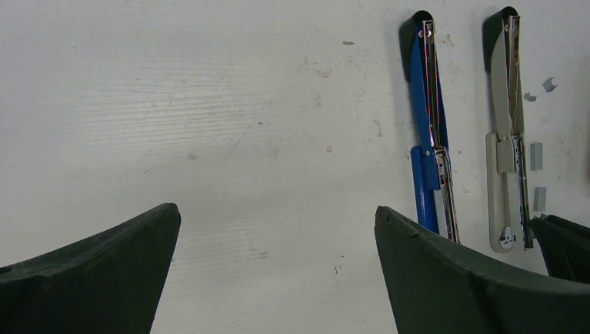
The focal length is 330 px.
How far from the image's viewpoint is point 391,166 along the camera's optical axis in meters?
0.37

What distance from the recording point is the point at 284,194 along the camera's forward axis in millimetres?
336

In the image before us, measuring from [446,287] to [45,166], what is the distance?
31.2 centimetres

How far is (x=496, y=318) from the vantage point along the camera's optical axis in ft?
0.20

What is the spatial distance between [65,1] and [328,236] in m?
0.32

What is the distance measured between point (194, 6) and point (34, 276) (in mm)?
288

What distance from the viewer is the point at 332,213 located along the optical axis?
1.161 feet

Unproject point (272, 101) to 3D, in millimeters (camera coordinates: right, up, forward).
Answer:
(-22, 63, 325)

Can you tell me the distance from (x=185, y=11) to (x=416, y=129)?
26.7cm

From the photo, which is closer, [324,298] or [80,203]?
[80,203]

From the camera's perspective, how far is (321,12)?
0.33m

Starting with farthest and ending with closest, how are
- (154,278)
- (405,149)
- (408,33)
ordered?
1. (405,149)
2. (408,33)
3. (154,278)

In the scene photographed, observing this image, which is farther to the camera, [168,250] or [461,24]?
[461,24]

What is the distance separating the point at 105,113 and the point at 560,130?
0.54 m

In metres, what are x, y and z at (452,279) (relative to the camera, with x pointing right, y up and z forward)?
(0.037, -0.027, 0.079)

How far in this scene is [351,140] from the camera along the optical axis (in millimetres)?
354

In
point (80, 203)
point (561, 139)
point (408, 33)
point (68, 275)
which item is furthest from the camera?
point (561, 139)

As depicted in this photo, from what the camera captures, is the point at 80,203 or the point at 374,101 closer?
the point at 80,203

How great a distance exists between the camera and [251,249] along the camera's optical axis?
0.33 m

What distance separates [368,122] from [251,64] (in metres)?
0.14

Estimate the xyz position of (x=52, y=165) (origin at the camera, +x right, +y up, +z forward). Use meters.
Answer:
(-0.204, 0.001, 0.272)

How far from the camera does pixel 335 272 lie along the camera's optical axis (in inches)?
14.17

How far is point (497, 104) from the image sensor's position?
395 mm
